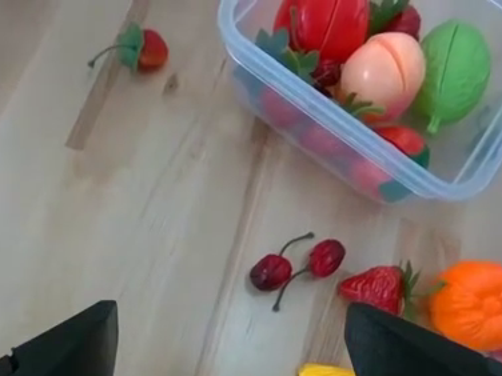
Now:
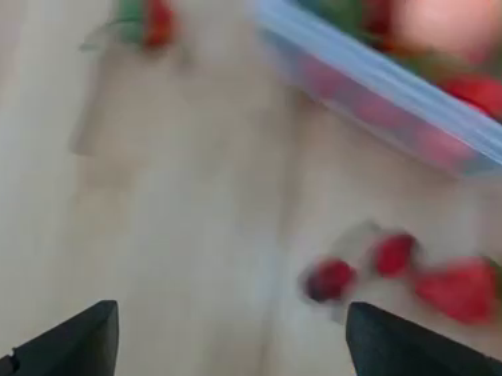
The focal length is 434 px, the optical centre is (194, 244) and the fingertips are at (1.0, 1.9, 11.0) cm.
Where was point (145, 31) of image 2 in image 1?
[138, 58]
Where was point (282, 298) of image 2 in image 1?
[229, 287]
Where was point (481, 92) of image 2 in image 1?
[400, 136]
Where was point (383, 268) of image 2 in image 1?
[317, 269]
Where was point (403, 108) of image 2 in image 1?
[342, 141]
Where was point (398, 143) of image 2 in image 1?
[335, 171]
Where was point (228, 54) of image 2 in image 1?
[206, 82]
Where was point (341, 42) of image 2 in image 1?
[296, 83]
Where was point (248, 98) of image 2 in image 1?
[219, 119]
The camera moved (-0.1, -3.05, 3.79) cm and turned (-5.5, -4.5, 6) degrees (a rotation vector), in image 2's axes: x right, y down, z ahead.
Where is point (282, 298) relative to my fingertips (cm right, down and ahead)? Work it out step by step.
Match in image 1: (229, 287)
Lens distortion: small
Without the rotation = (229, 287) rotated by (5.5, 4.5, -6) degrees = (265, 240)
Parallax in y = 240 - 298 = -58 px
Pixels from centre = 240 - 244 = -4 px
Depth = (focal length * move down - pixels from centre * move ahead) / parallax = (434 * (-3.05) - (-4) * 3.79) / (-58) = (-1323.7 - (-15.16)) / (-58) = -1308.54 / (-58) = 22.6 cm
Right of the camera = (x - centre x) * depth / focal length = (282 - 194) * 22.6 / 434 = 4.6 cm
Down from the camera = (y - centre y) * depth / focal length = (298 - 244) * 22.6 / 434 = 2.8 cm
Offset = (right, down, depth) - fingertips = (4.6, 2.8, 22.6) - (1.0, 1.9, 11.0) = (3.6, 0.9, 11.6) cm
Between the fingers? no
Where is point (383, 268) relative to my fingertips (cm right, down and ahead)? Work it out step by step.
Match in image 1: (317, 269)
Lens distortion: small
Without the rotation = (317, 269) rotated by (5.5, 4.5, -6) degrees = (355, 212)
Parallax in y = 212 - 268 = -56 px
Pixels from centre = 212 - 244 = -32 px
Depth = (focal length * move down - pixels from centre * move ahead) / parallax = (434 * (-3.05) - (-32) * 3.79) / (-56) = (-1323.7 - (-121.28)) / (-56) = -1202.42 / (-56) = 21.5 cm
Right of the camera = (x - centre x) * depth / focal length = (383 - 194) * 21.5 / 434 = 9.4 cm
Down from the camera = (y - centre y) * depth / focal length = (268 - 244) * 21.5 / 434 = 1.2 cm
Offset = (right, down, depth) - fingertips = (9.4, 1.2, 21.5) - (1.0, 1.9, 11.0) = (8.4, -0.7, 10.5) cm
Between the fingers? no
